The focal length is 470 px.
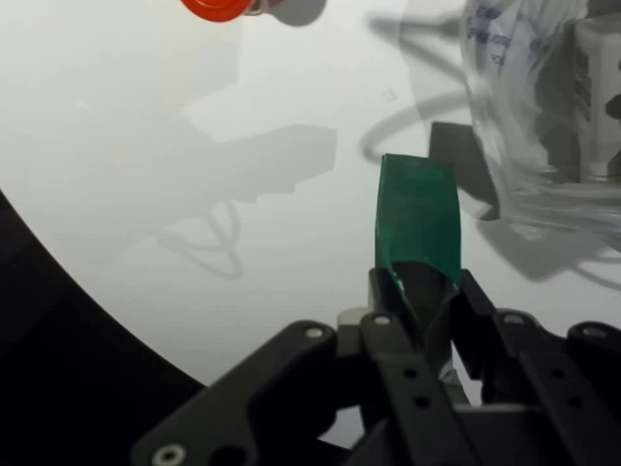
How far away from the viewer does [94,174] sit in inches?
18.07

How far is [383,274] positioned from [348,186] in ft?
0.865

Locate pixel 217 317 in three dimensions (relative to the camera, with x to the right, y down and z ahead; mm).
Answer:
(-105, 96, 544)

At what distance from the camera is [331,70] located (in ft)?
1.178

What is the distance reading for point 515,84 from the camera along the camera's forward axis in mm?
325

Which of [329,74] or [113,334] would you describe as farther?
[113,334]

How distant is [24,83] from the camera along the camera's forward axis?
0.417 metres

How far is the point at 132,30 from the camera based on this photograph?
37.1 cm

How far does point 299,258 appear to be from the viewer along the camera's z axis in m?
0.472

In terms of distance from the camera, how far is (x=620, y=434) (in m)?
0.076

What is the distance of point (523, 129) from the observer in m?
0.342

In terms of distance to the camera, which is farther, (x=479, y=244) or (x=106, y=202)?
(x=106, y=202)

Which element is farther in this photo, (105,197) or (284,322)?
(284,322)

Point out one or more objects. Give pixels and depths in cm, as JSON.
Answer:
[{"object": "white box", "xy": [601, 130], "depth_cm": 28.7}]

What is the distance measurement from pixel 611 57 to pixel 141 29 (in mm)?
323

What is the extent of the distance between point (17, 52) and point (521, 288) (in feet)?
1.592

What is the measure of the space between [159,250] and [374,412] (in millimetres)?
430

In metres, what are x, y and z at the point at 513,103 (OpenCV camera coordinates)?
(0.144, -0.092, 0.332)
